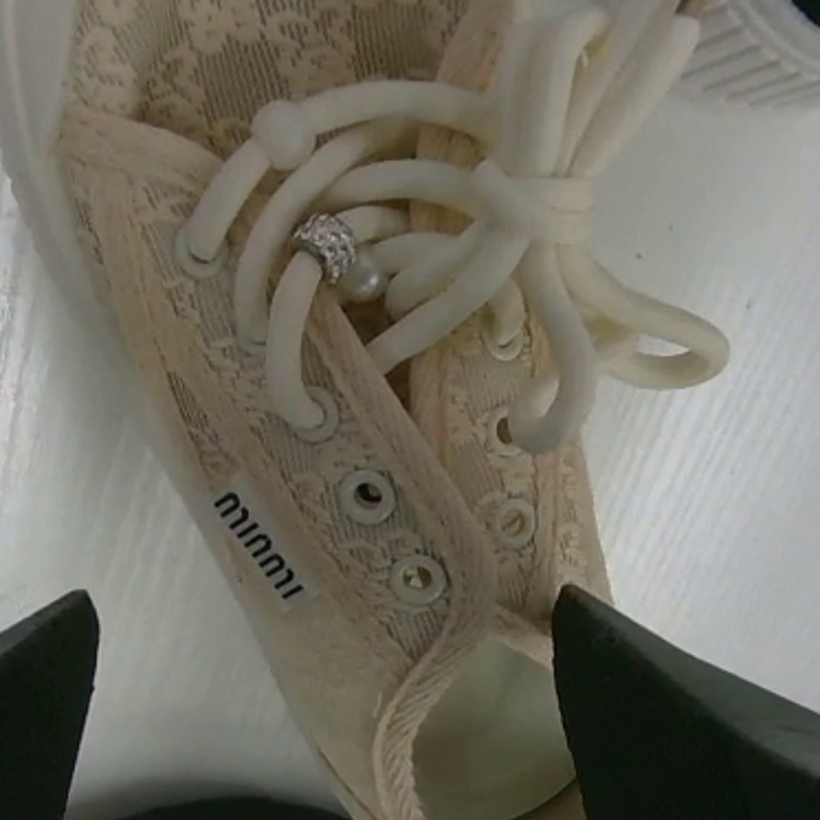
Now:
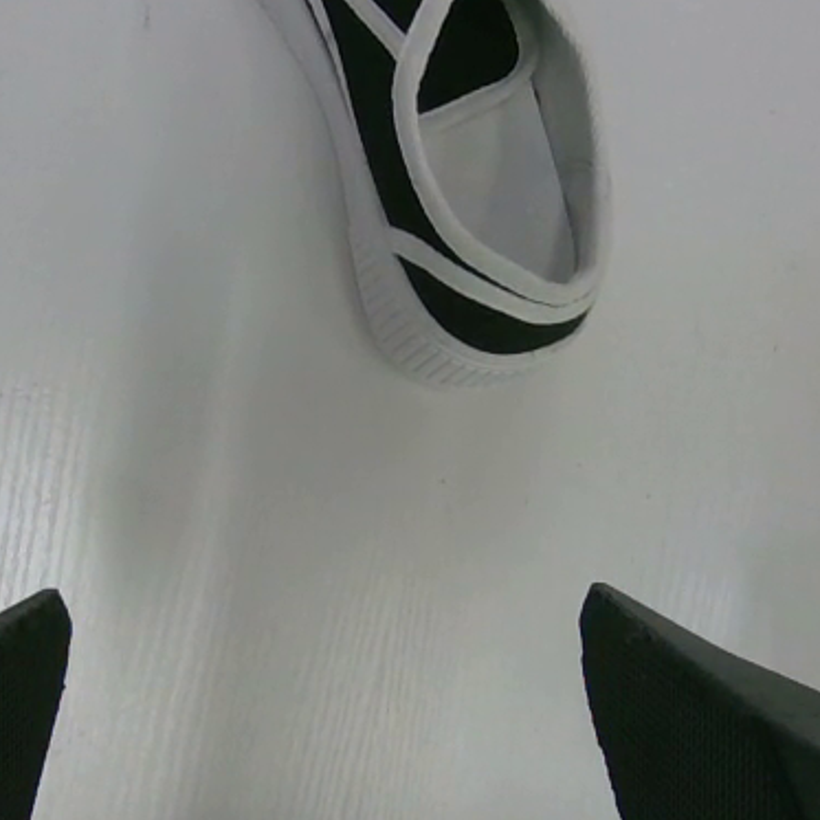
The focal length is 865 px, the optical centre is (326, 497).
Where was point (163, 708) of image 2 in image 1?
[177, 545]
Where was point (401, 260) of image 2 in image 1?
out of view
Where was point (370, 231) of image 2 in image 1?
out of view
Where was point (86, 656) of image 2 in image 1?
[68, 462]
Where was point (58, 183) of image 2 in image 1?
out of view
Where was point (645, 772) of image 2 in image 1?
on the gripper
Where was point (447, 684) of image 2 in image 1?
hidden
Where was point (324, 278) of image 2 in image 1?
out of view
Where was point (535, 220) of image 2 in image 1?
out of view
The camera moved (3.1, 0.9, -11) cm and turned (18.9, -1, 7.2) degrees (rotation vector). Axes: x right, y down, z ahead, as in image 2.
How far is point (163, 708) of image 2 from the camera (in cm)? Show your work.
In image 1: (177, 545)
Lens distortion: small
Corrected for the turn = (177, 545) rotated by (-18.9, 1, -7.2) degrees = (208, 866)
Disparity in y = 866 - 708 = 158 px
Pixels from centre = 866 - 497 = 369 px
Depth = (focal length · move down - pixels from centre · move ahead) / disparity = (865 · 0.9 - 369 · (-11)) / 158 = (778.5 - (-4059)) / 158 = 4837.5 / 158 = 30.6 cm
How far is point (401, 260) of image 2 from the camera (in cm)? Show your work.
In image 1: out of view, so can't triangulate
Estimated depth ≈ 26.4 cm
